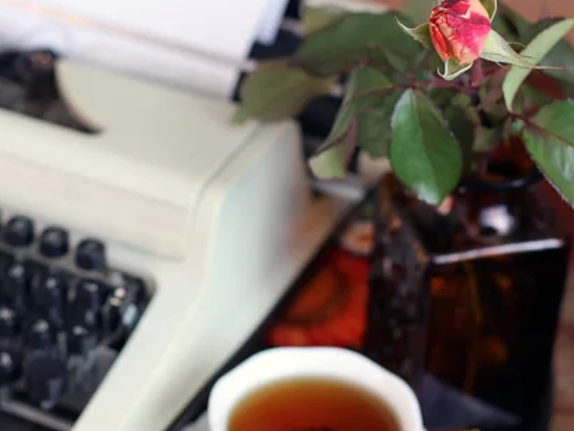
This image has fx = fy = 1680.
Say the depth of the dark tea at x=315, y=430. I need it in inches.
About 28 inches from the camera.
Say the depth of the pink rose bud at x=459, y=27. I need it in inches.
About 23 inches from the camera.
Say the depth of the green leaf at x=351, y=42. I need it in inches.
About 29 inches from the camera.
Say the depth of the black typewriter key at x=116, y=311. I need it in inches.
About 29 inches from the camera.
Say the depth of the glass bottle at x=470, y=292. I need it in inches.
About 29 inches from the camera.
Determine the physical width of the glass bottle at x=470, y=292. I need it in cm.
Around 9 centimeters across.
